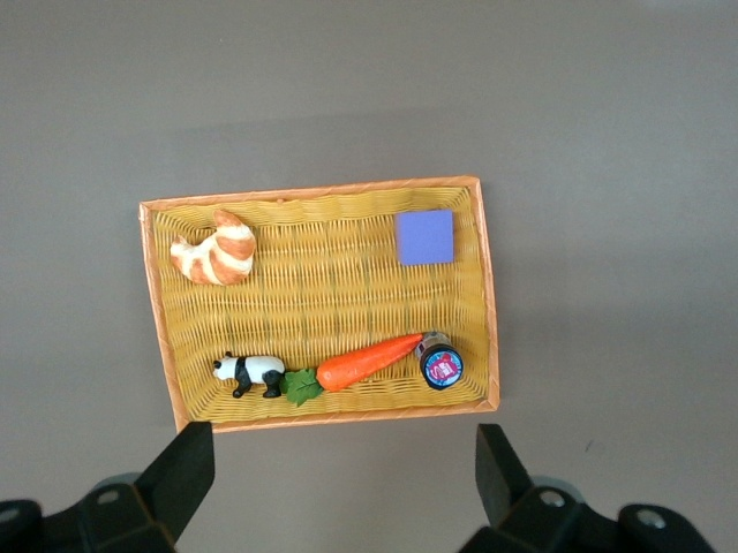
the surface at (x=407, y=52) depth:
21.9 in.
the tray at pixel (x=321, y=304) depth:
23.0 in.
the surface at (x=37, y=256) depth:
22.5 in.
